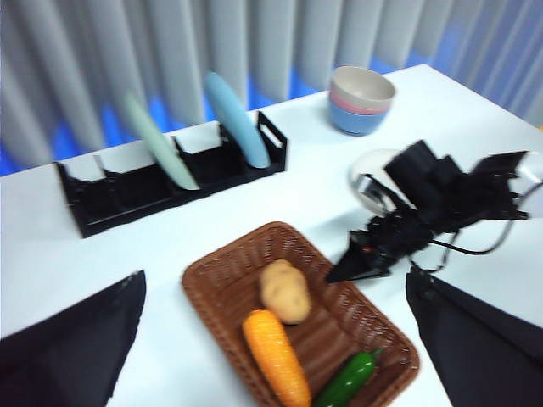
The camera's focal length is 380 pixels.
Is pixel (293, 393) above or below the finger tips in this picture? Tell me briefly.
In the picture, pixel (293, 393) is below the finger tips.

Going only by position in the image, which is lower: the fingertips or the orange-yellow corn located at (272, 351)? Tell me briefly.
The orange-yellow corn located at (272, 351) is lower in the image.

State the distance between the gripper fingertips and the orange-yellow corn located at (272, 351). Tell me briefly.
Estimated at 375 mm.

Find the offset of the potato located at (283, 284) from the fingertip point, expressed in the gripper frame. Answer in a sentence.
The potato located at (283, 284) is 8 mm to the right, 218 mm down and 343 mm forward.

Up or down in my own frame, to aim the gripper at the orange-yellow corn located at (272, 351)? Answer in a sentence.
In the end effector's frame, the vertical direction toward the orange-yellow corn located at (272, 351) is down.

